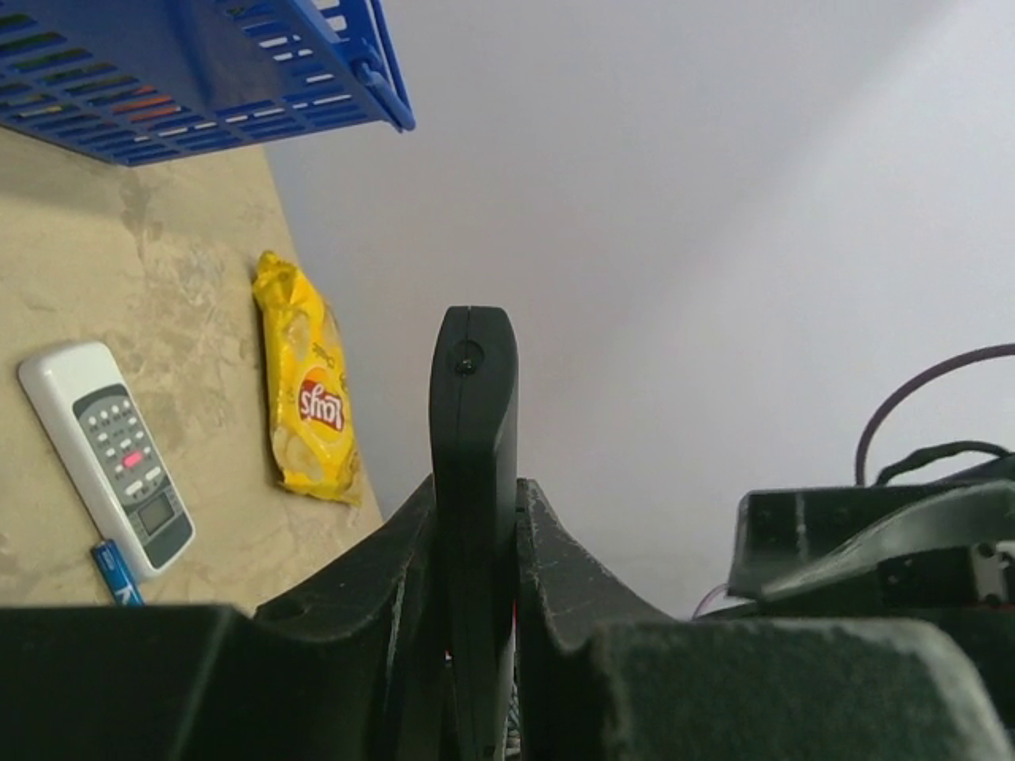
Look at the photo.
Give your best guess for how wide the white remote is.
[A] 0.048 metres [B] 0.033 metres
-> [A] 0.048 metres
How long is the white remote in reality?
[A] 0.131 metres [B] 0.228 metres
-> [A] 0.131 metres
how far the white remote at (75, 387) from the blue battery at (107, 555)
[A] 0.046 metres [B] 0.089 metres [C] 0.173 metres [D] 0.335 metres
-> [B] 0.089 metres
